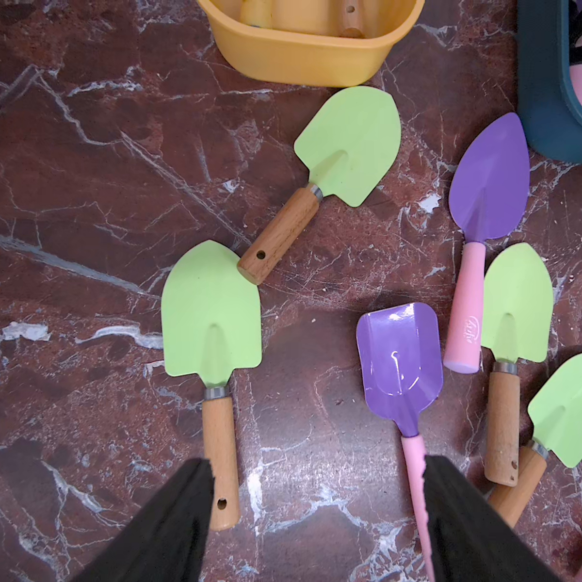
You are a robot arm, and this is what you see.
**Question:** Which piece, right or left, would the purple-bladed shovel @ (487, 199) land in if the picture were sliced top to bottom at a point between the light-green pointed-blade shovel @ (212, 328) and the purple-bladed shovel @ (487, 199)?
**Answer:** right

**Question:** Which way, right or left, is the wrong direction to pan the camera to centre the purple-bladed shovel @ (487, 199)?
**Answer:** left

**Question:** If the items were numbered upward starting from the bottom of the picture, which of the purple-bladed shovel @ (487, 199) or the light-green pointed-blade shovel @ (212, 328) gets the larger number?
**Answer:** the purple-bladed shovel

